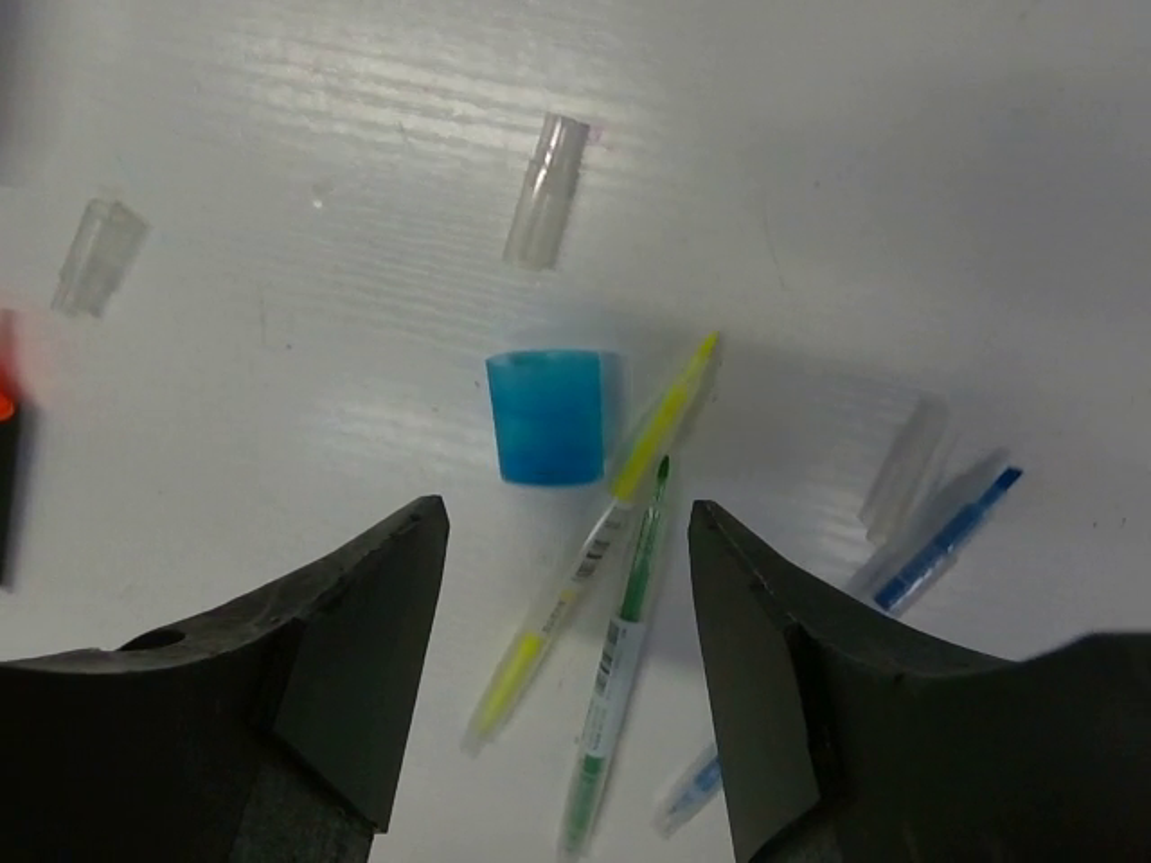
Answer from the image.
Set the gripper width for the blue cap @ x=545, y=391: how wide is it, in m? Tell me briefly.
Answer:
The blue cap @ x=545, y=391 is roughly 0.026 m across.
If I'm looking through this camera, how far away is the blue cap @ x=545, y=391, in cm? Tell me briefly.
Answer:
The distance from the camera to the blue cap @ x=545, y=391 is 16.5 cm.
